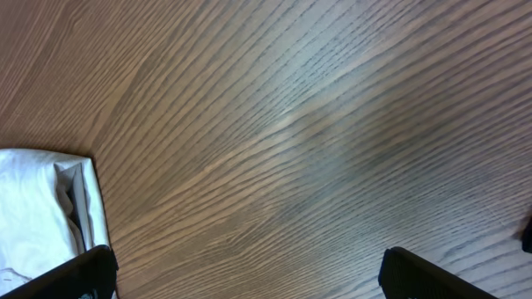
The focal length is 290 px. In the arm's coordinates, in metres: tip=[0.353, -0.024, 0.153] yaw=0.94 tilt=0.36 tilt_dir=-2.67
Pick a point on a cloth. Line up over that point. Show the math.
Cloth: pixel (26, 238)
Going straight down, the gripper lands at: (309, 150)
Error right in the picture ≈ -0.359 m
Error up in the picture ≈ -0.148 m
Picture right, in the arm's axes = (cos(yaw), sin(yaw)) = (cos(0.94), sin(0.94)) = (0.590, 0.808)
Picture up, in the arm's axes = (-sin(yaw), cos(yaw)) = (-0.808, 0.590)
Move = error right * picture right + error up * picture up = -0.359 * (0.590, 0.808) + (-0.148) * (-0.808, 0.590) = (-0.092, -0.377) m
New position = tip + move = (0.353, -0.024) + (-0.092, -0.377) = (0.261, -0.401) m
Length of the move = sqrt((-0.092)^2 + (-0.377)^2) = 0.388 m
Lined up already (within 0.02 m)? 0.388 >= 0.02, so no
